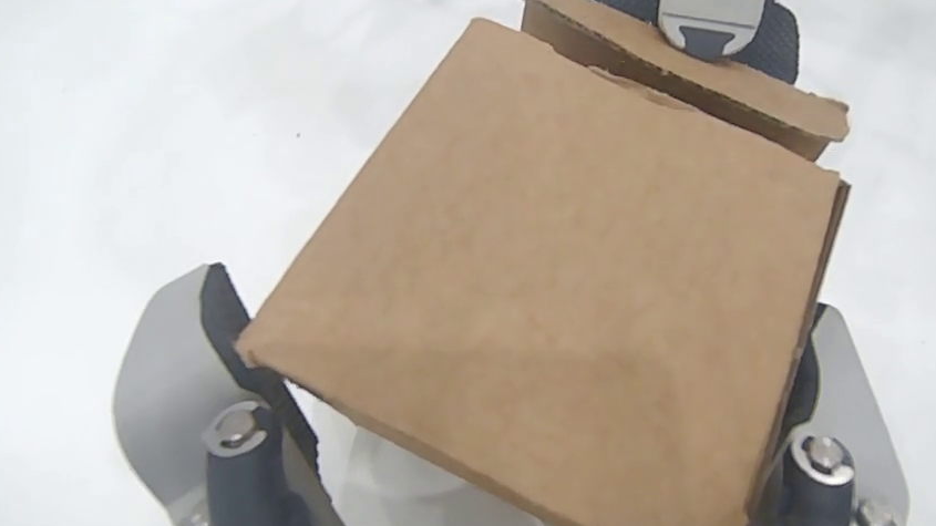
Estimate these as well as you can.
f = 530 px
1. Quick check: width of the carton?
1. 23.2 cm
2. 5.2 cm
3. 14.1 cm
4. 8.5 cm
4
2. How far off is the carton from whoever took this picture?
1. 9.0 cm
2. 4.1 cm
1
